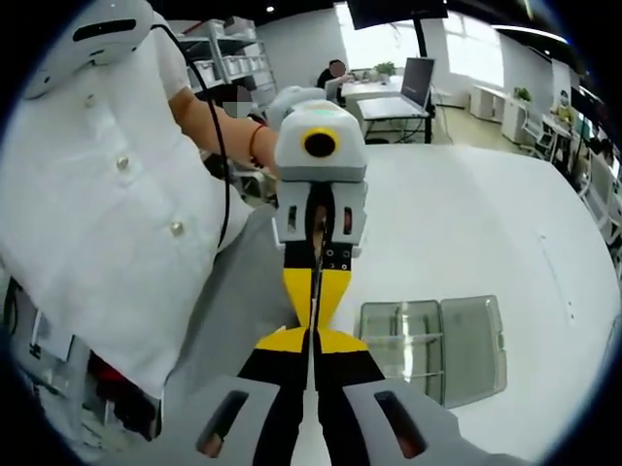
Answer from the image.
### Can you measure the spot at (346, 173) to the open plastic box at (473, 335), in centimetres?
29.6 centimetres

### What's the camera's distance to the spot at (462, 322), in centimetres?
22.8 centimetres

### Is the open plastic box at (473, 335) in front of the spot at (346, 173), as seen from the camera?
nope

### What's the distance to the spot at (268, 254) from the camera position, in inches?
12.4 inches

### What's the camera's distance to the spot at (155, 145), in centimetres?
15.2 centimetres

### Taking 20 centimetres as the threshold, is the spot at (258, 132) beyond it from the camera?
yep

